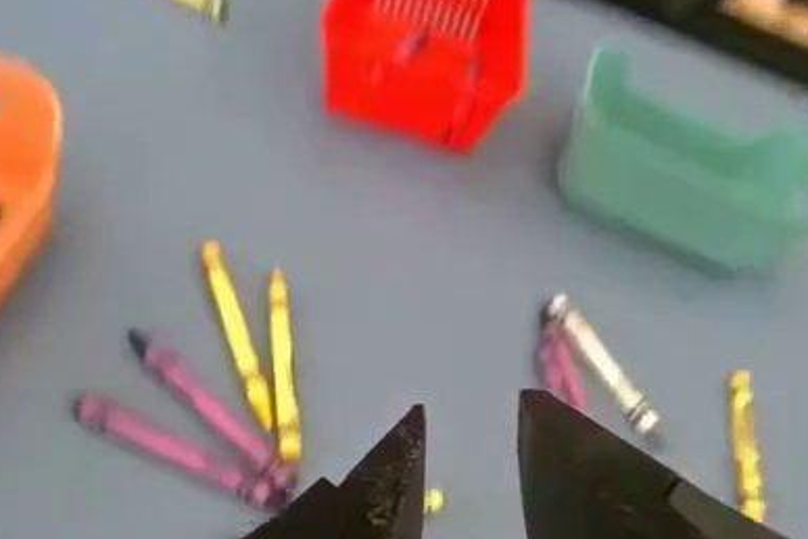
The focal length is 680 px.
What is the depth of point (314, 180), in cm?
35.8
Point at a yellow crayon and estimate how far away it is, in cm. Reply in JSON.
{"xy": [211, 258], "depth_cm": 30.2}
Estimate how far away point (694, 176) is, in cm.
35.7
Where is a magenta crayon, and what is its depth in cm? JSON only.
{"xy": [161, 360], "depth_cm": 26.9}
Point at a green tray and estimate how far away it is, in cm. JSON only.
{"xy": [727, 195], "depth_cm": 36.0}
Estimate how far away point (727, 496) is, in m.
0.312
